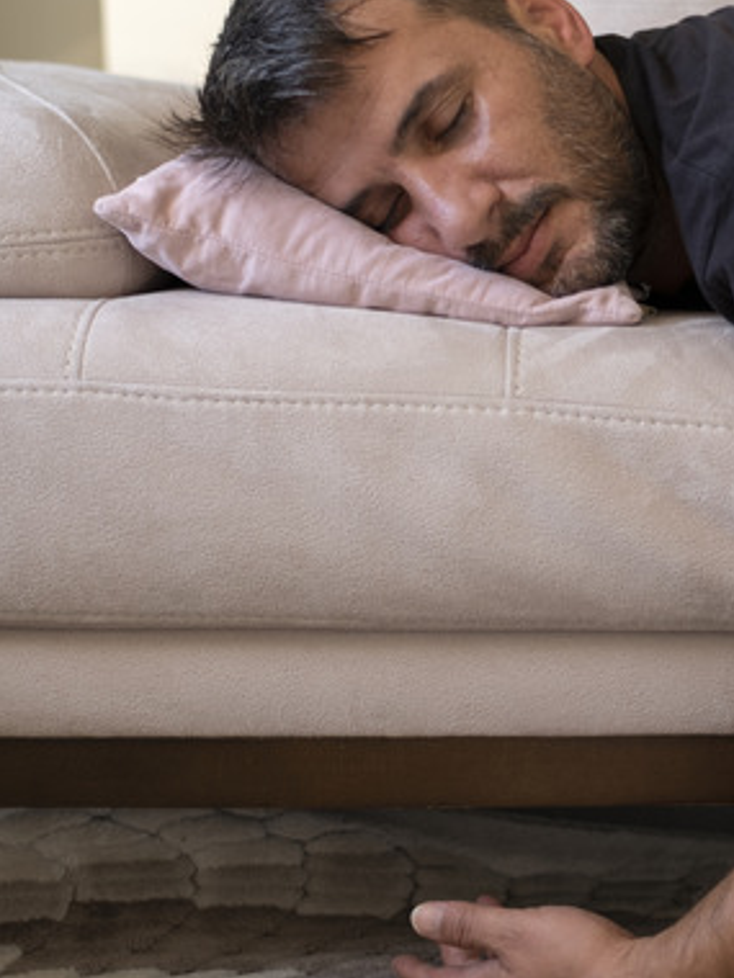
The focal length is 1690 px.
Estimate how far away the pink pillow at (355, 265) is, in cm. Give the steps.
Edges: (160, 165), (636, 324)
Real span ≈ 33.5 cm
Span in pixels = sqrt((636 - 160)^2 + (324 - 165)^2) = 502 px
Depth = focal length * real span / span in pixels = 1690 * 33.5 / 502 = 112.8 cm
